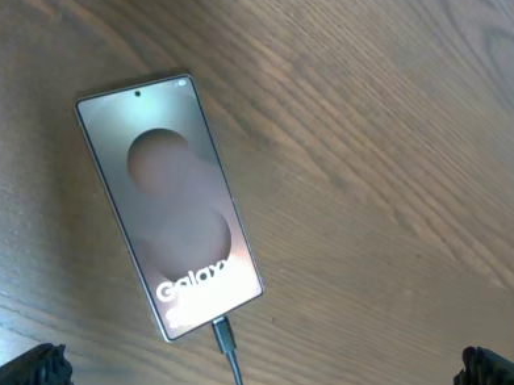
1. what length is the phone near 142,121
16.0 cm.
